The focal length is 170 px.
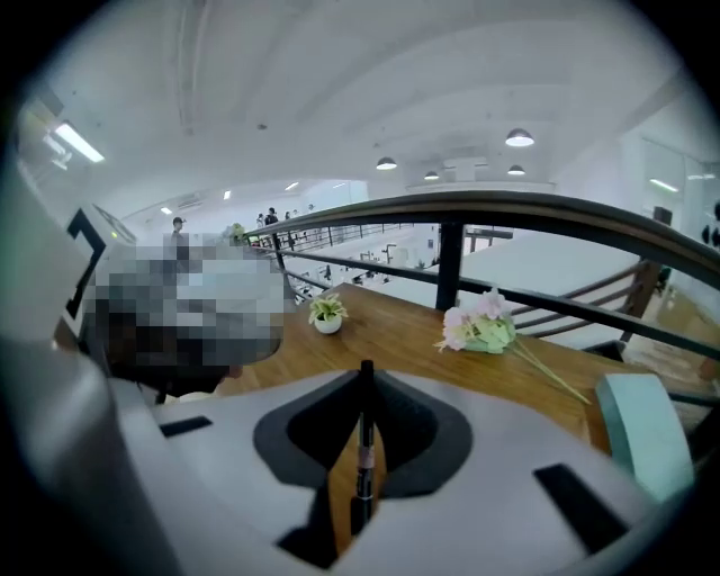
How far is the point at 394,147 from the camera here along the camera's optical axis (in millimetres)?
3723

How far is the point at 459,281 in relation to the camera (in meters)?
0.436

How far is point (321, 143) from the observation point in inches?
125.29

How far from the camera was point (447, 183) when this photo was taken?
4450 millimetres

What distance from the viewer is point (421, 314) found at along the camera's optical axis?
415 mm

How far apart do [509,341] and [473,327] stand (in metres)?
0.071

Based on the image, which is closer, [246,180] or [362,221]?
[362,221]

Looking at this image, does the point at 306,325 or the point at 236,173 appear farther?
the point at 236,173

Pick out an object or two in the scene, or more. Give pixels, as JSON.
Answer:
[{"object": "marker", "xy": [363, 450]}]

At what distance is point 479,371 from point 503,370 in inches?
1.75

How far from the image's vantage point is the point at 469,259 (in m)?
1.592

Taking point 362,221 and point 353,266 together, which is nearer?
point 362,221

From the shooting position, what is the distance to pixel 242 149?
2.296 meters

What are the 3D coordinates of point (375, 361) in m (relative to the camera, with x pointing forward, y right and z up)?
(0.297, 0.016, -0.141)

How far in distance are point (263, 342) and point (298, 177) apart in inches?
189.63

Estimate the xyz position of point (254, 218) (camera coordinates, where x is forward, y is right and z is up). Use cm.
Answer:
(379.1, -291.9, 174.4)

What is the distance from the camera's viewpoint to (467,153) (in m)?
3.319

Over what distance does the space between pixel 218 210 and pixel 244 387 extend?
485.5 centimetres
